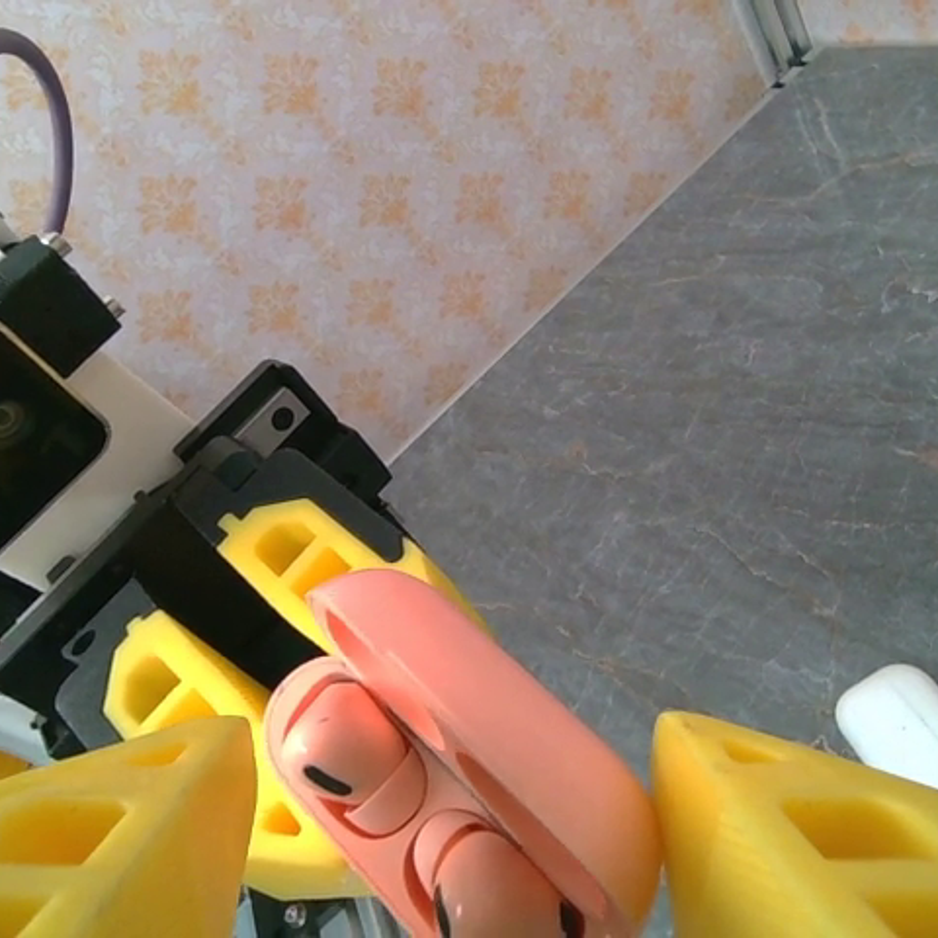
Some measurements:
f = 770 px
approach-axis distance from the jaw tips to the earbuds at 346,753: 0.008 m
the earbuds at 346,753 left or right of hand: left
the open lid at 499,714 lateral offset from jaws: right: 0.006 m
